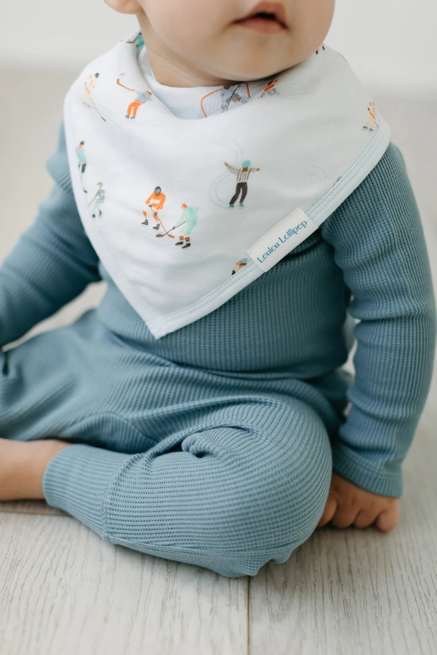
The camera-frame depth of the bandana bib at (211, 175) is 26.5 inches.
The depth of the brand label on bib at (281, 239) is 26.7 inches.
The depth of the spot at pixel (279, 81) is 26.3 inches.
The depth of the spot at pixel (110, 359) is 30.4 inches.
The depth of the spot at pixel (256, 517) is 25.1 inches.
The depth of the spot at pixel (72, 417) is 29.9 inches.
